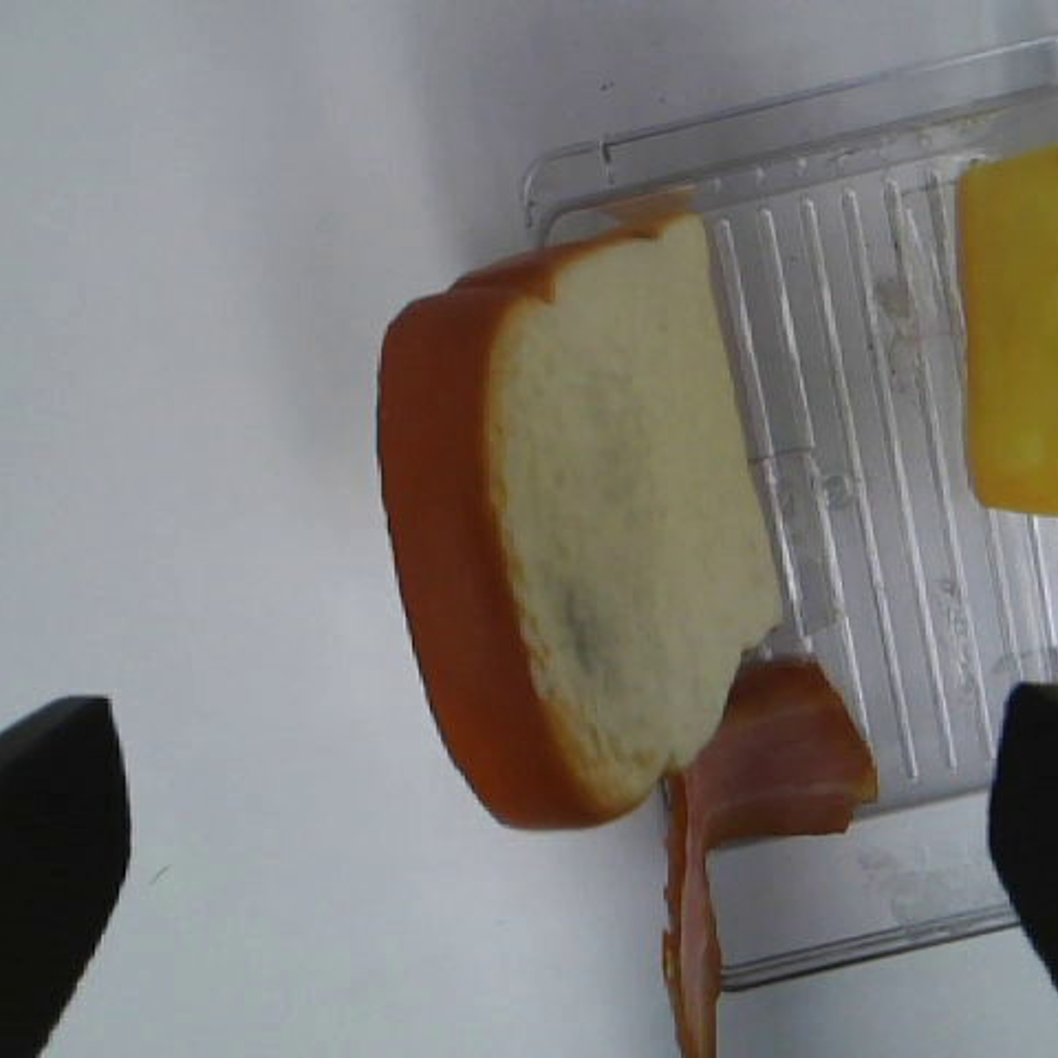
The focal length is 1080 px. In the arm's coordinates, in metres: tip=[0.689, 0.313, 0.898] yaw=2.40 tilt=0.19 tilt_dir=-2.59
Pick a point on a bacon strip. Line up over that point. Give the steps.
Bacon strip: pixel (785, 770)
Where the gripper would land: (513, 484)
Offset right in the image ≈ 0.075 m
Offset up in the image ≈ -0.075 m
Image right, in the arm's axes = (cos(yaw), sin(yaw)) = (cos(2.40), sin(2.40)) = (-0.737, 0.675)
Image up, in the arm's axes = (-sin(yaw), cos(yaw)) = (-0.675, -0.737)
Move = offset right × image right + offset up × image up = 0.075 × (-0.737, 0.675) + (-0.075) × (-0.675, -0.737) = (-0.005, 0.106) m
Goal = tip + move = (0.689, 0.313) + (-0.005, 0.106) = (0.684, 0.419) m
Distance to move = √((-0.005)² + 0.106²) = 0.106 m
Lined up before the move (within 0.02 m)? 0.106 ≥ 0.02, so no
